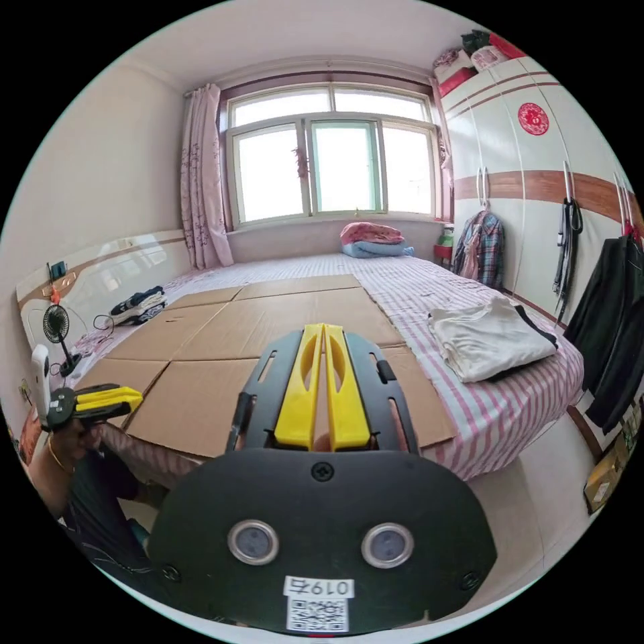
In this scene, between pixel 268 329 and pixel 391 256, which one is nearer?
pixel 268 329

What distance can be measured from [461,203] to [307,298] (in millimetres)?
2716

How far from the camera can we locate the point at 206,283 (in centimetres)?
176.2

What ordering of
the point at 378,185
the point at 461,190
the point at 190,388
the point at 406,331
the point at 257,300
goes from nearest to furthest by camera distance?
the point at 190,388
the point at 406,331
the point at 257,300
the point at 461,190
the point at 378,185

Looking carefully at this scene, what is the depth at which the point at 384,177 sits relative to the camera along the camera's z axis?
8.014 feet

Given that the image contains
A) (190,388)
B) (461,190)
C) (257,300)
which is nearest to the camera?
(190,388)

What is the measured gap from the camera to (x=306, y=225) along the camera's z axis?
2.562m

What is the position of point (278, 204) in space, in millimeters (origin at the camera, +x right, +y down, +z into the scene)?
(-739, -2105, 2705)

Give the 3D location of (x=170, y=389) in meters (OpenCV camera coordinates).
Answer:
(-0.492, 0.189, 0.471)

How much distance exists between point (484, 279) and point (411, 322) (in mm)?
1786

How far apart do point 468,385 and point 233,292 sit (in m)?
1.406

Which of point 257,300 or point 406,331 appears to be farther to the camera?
point 257,300

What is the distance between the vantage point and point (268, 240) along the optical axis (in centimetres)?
263.6

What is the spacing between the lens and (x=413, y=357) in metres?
0.524

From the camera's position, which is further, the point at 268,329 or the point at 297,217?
the point at 297,217

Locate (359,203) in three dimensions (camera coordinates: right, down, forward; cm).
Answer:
(61.6, -210.7, 270.6)

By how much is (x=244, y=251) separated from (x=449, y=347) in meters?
2.998

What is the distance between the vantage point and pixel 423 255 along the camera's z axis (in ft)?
8.979

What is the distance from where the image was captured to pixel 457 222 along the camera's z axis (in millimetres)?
1996

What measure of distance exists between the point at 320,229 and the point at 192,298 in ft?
6.778

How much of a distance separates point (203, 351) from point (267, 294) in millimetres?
597

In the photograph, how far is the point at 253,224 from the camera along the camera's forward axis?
2.765 metres

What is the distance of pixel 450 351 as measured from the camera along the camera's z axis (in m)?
0.504
